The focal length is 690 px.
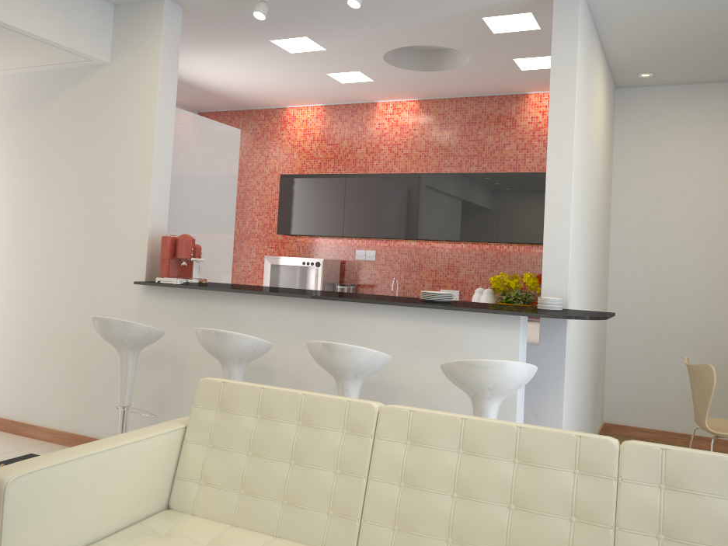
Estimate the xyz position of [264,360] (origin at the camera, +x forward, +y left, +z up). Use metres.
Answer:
(4.28, 0.62, -0.54)

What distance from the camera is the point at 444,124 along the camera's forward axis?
23.2ft

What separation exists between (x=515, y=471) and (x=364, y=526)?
0.54 meters

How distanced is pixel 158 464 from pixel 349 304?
169 cm

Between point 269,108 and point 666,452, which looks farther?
point 269,108

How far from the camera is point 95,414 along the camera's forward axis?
485 cm

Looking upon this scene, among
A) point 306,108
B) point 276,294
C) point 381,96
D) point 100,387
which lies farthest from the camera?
point 306,108

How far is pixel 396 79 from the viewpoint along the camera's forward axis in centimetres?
649

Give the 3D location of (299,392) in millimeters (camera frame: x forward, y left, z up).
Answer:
(2565, 238, -440)

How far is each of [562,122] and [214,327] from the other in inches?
99.7

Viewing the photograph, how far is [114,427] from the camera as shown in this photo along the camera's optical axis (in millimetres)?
4779

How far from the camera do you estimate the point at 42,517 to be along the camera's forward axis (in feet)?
6.94

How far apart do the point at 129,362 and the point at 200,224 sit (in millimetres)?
1549

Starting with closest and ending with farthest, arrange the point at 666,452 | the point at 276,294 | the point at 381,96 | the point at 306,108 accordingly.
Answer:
the point at 666,452 < the point at 276,294 < the point at 381,96 < the point at 306,108

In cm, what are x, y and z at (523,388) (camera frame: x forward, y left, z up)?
(377, -86, -62)

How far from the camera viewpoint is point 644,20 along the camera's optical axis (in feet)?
15.4

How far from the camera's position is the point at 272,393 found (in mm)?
2607

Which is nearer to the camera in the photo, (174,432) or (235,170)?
(174,432)

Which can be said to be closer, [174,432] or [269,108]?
[174,432]

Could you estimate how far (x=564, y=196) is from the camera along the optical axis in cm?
415

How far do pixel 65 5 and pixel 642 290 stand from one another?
17.2 feet

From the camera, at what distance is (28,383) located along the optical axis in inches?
202

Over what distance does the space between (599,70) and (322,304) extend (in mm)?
2852
